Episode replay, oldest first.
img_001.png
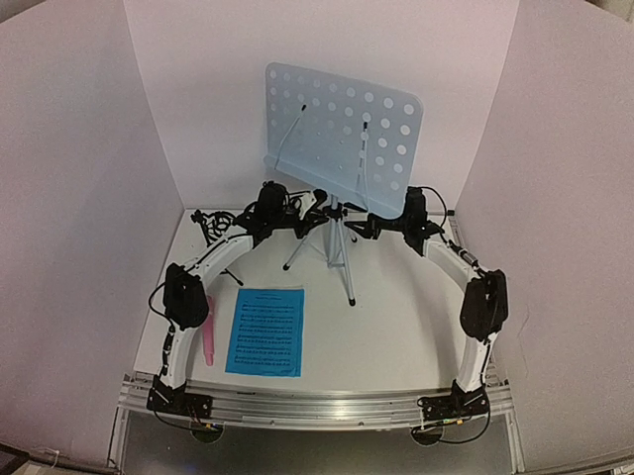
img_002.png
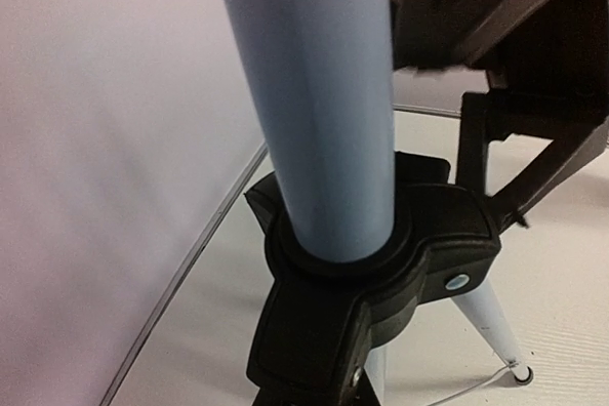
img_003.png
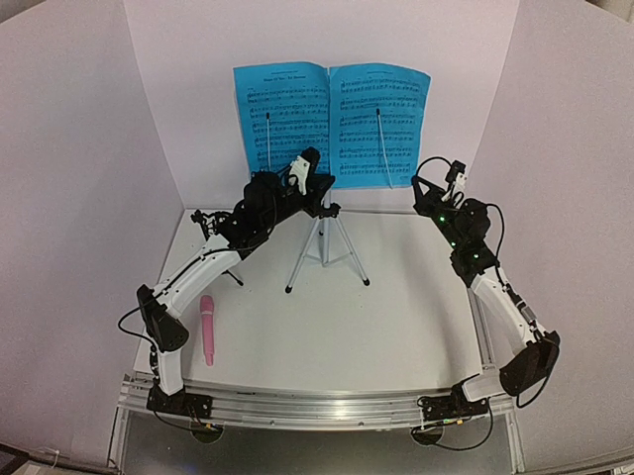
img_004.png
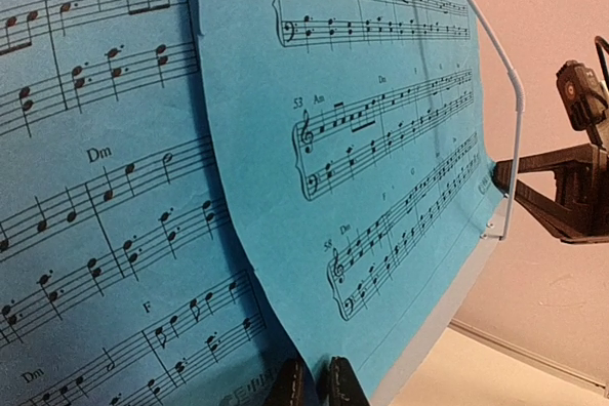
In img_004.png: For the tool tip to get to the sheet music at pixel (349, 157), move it 0.9 cm to the right, 5.3 cm up and 3.6 cm forward.
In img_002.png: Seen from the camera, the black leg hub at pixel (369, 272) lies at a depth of 7.0 cm.
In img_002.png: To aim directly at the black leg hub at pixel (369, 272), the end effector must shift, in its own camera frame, up.
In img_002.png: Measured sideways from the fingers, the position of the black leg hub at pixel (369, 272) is 1.1 cm to the right.
